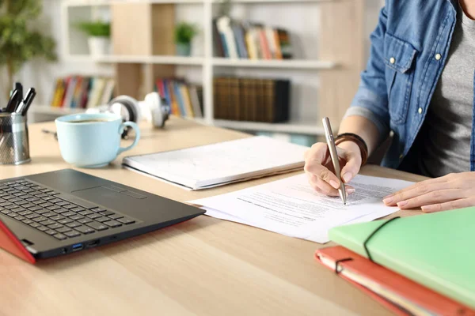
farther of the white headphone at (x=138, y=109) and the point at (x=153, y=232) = white headphone at (x=138, y=109)
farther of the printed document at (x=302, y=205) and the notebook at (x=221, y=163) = notebook
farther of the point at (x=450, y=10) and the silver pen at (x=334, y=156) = point at (x=450, y=10)
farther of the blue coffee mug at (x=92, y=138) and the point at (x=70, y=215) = blue coffee mug at (x=92, y=138)
